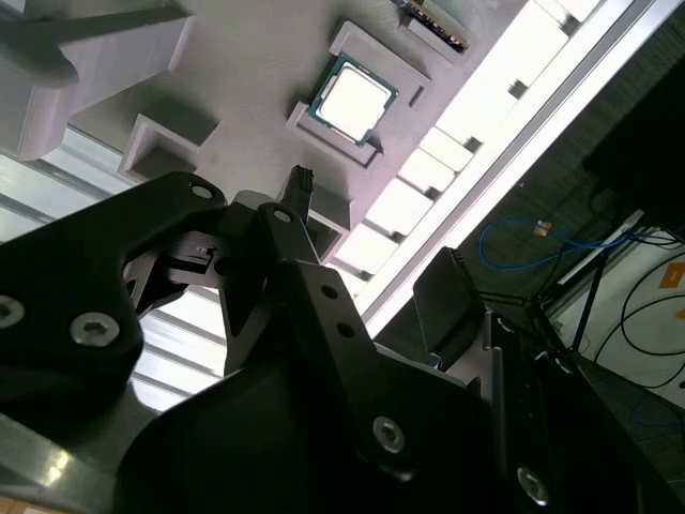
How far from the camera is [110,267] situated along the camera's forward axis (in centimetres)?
7.5

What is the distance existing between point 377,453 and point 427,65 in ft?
0.730

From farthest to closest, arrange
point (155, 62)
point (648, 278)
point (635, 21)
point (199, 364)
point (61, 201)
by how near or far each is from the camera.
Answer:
point (648, 278), point (199, 364), point (61, 201), point (635, 21), point (155, 62)

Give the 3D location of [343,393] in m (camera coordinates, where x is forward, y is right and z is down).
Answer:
(0.068, 0.000, 0.022)

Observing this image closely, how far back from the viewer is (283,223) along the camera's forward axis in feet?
0.369

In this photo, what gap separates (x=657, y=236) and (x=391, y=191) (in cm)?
113.8

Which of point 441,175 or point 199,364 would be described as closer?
point 441,175

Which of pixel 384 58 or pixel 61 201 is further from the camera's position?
pixel 61 201

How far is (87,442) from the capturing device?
5.8cm

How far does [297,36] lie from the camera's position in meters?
0.226

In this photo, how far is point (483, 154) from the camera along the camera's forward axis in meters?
0.271

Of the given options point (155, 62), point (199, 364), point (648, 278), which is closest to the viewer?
point (155, 62)

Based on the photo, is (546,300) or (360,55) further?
(546,300)

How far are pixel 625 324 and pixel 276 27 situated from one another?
4.798 ft

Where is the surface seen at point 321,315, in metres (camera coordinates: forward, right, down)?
(0.082, -0.004, 0.012)

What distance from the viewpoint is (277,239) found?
10.4 centimetres

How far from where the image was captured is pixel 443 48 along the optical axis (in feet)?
0.685

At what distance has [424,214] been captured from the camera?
0.294m

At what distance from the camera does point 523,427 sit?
7.9 cm

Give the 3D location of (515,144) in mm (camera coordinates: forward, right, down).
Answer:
(267, 110, -70)

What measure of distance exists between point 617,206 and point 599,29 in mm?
1216

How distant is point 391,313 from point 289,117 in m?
0.172
